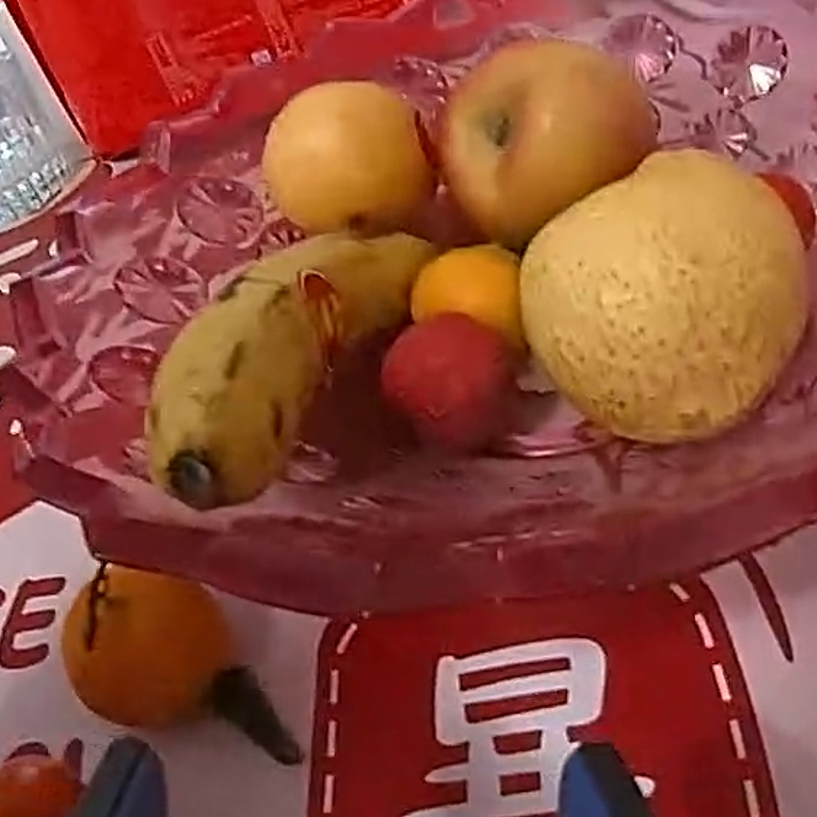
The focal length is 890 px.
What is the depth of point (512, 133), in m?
0.23
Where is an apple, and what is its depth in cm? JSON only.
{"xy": [547, 121], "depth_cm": 21.9}
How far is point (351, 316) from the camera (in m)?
0.23
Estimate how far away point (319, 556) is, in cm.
13.5
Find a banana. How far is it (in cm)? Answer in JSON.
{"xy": [240, 377], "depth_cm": 16.9}
